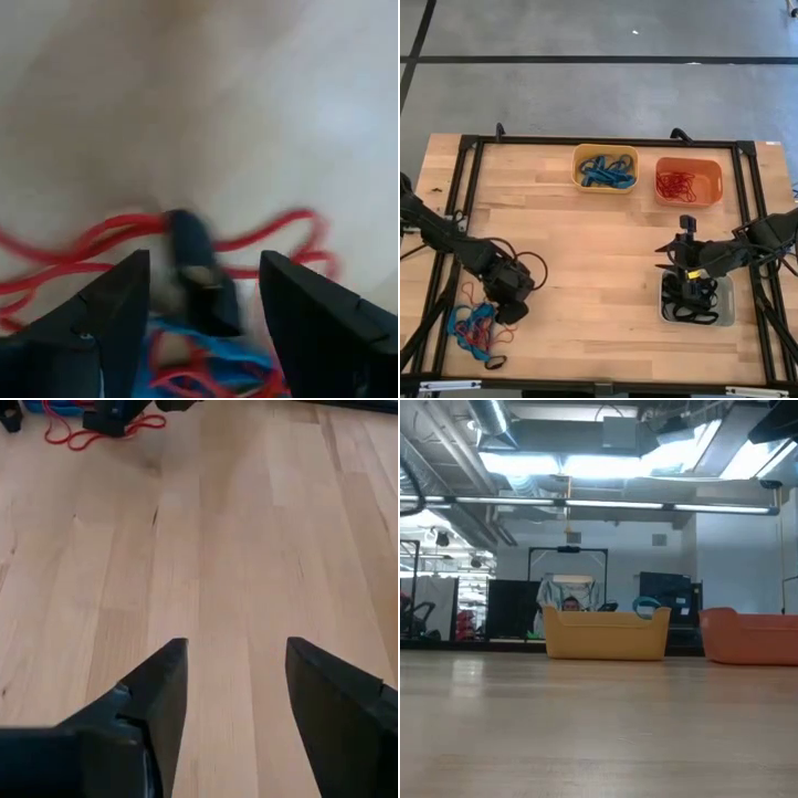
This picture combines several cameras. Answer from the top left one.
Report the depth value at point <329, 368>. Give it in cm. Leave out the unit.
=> 6.0
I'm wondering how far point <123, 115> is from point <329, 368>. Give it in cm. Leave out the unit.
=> 7.6
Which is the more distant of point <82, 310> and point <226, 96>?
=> point <226, 96>
